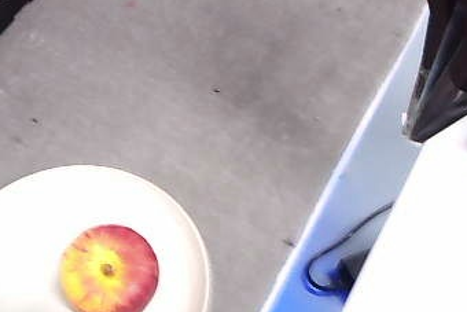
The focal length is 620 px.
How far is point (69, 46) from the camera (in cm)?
59.7
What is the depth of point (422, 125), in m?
0.33
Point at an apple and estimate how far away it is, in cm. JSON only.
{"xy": [110, 264], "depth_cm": 47.5}
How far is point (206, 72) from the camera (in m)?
0.58
